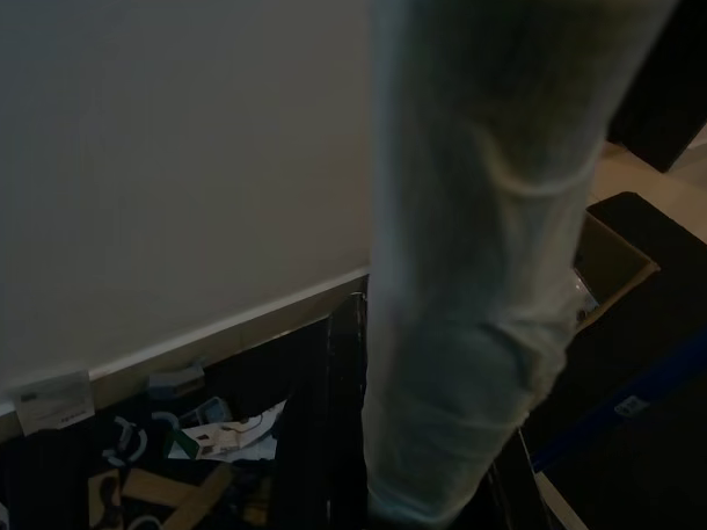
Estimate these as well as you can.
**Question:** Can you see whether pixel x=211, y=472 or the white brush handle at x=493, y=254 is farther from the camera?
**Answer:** pixel x=211, y=472

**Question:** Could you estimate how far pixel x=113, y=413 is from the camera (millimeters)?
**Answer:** 682 millimeters

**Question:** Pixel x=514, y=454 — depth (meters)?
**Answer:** 0.069 meters

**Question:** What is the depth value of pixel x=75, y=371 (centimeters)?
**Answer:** 62.4 centimeters

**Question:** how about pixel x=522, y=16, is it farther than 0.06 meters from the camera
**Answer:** no

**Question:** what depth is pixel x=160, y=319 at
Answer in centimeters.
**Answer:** 64.8 centimeters

